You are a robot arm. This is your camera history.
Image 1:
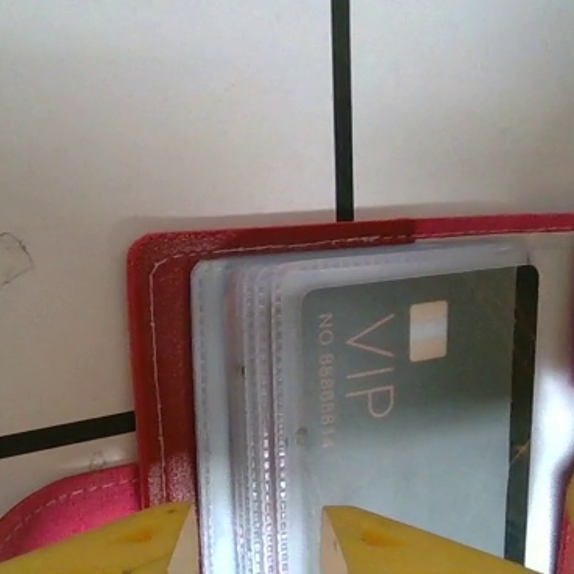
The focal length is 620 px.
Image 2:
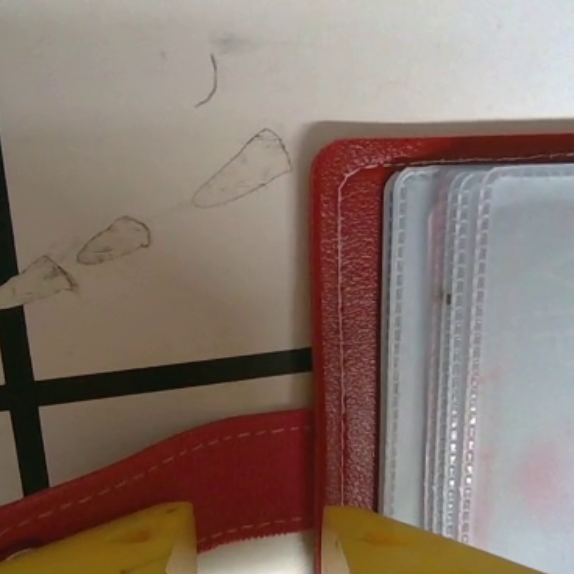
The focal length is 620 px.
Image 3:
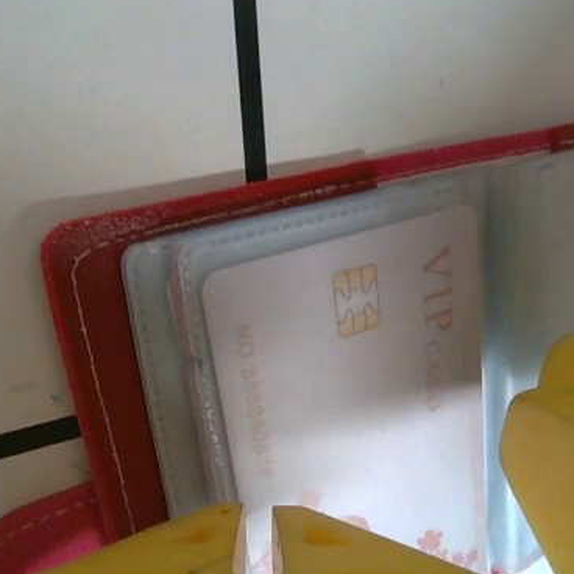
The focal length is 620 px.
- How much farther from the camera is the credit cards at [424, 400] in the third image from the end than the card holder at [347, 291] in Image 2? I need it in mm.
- 27 millimeters
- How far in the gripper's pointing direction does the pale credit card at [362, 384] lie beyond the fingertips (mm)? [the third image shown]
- 22 millimeters
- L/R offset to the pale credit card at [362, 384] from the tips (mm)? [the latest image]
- 18 millimeters to the right
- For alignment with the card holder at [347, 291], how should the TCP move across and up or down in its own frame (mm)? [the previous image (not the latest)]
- 13 millimeters to the right, then 34 millimeters up
